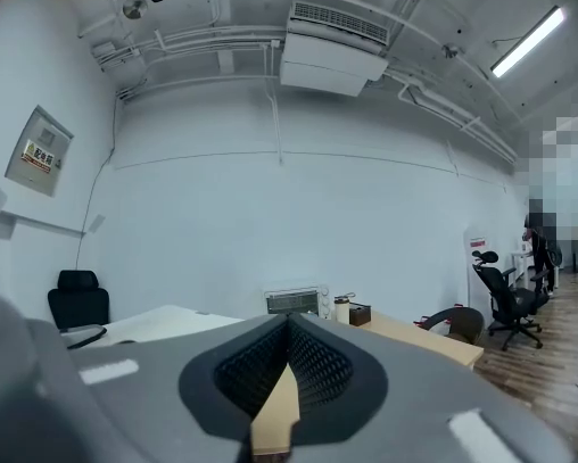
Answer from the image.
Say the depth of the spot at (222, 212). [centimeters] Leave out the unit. 136.6
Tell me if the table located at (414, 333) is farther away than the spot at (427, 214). Nope.
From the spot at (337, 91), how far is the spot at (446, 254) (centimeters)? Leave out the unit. 229.7
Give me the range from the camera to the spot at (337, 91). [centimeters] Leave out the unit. 154.8
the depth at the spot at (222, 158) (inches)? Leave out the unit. 56.5
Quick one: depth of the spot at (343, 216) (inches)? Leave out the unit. 59.6
